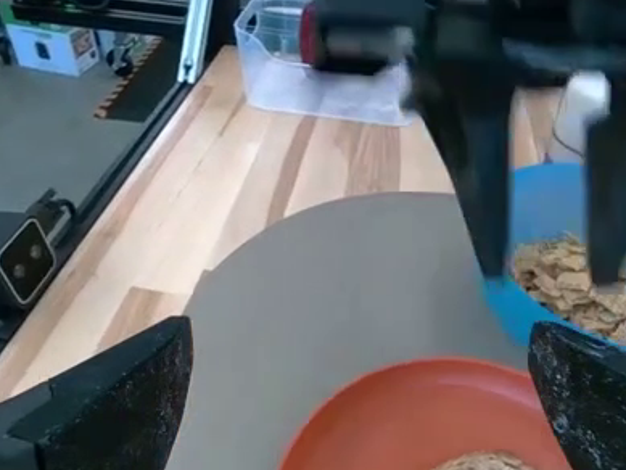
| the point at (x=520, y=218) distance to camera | 38.9cm |
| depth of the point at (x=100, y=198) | 43.8cm |
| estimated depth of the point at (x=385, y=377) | 28.6cm |
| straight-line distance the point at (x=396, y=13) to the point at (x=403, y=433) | 21.4cm |
